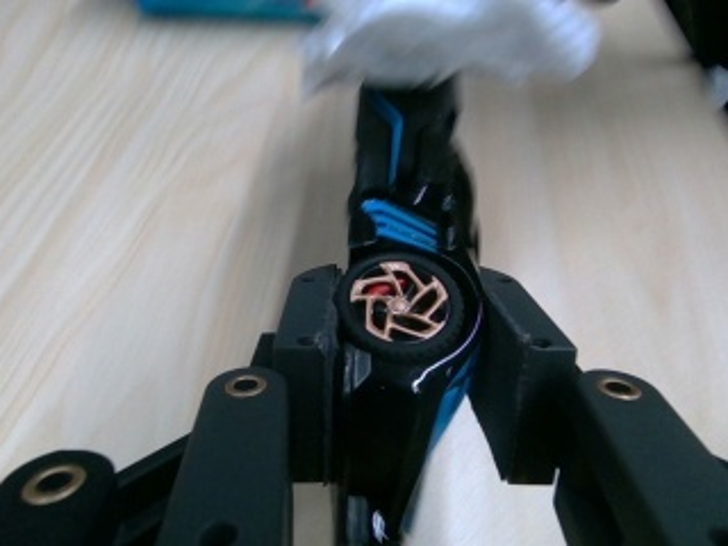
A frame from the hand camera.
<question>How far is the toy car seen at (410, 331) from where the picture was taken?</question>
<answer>8.3cm.</answer>
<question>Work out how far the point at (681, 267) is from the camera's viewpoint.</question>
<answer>19.3cm.</answer>
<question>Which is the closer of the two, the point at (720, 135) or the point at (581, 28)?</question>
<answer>The point at (581, 28).</answer>
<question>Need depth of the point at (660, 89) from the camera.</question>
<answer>26.9cm.</answer>
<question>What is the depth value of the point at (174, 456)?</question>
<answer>6.6cm.</answer>
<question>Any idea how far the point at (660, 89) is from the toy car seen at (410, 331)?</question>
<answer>26.5cm.</answer>
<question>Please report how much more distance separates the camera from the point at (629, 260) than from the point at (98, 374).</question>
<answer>4.8cm.</answer>
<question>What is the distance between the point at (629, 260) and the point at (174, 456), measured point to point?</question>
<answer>18.2cm.</answer>
